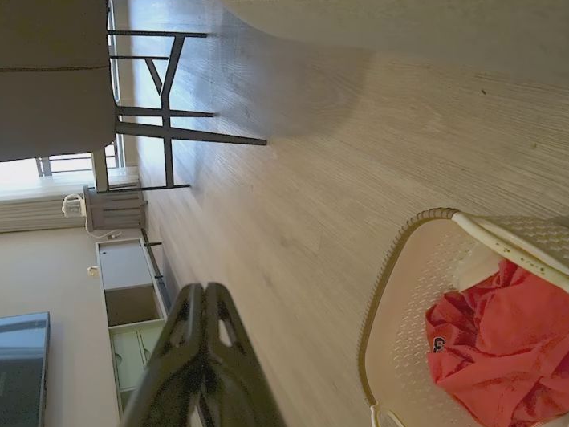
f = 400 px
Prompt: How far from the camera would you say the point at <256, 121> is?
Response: 115.5 cm

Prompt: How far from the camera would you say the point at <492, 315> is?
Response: 46.0 cm

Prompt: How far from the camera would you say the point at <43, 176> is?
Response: 290.0 cm

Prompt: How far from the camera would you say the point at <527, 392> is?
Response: 40.5 cm

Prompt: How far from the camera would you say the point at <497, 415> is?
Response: 43.8 cm

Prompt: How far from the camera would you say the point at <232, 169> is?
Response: 136.9 cm

